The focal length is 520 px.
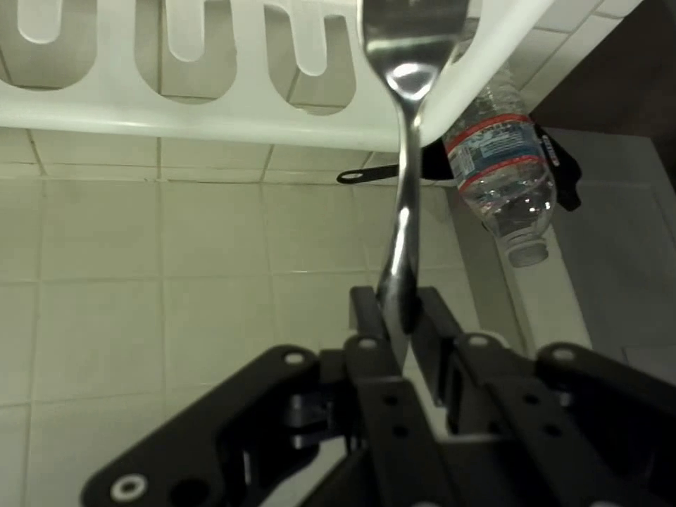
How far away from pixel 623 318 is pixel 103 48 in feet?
7.71

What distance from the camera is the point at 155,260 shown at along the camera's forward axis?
0.52 m

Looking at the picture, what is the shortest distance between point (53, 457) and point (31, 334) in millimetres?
112

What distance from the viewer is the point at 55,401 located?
44.3 centimetres

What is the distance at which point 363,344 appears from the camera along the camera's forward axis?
0.417 ft

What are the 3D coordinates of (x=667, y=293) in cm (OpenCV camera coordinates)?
(144.6, 17.6, 237.0)

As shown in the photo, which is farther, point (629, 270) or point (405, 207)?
point (629, 270)

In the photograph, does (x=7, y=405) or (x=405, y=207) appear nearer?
(x=405, y=207)

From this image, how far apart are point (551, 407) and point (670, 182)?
3.09m

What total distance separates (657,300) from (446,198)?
2065 millimetres

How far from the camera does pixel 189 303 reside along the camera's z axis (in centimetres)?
51.6

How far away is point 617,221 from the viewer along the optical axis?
2.40 m

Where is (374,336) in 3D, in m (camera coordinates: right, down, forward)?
(0.009, 0.021, 0.130)

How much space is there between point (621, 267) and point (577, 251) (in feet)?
0.78

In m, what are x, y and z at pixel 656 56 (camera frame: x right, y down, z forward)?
(1.174, -0.729, 1.998)

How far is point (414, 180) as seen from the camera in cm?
15.6

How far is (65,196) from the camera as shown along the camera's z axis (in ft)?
1.70

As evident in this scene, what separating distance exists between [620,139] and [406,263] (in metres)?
2.85

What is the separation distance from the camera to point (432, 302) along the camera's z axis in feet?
0.51

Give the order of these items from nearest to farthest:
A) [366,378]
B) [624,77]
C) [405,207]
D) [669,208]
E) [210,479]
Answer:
[210,479]
[366,378]
[405,207]
[624,77]
[669,208]

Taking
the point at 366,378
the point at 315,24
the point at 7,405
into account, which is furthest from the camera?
the point at 7,405

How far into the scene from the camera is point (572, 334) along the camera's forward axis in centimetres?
66.9
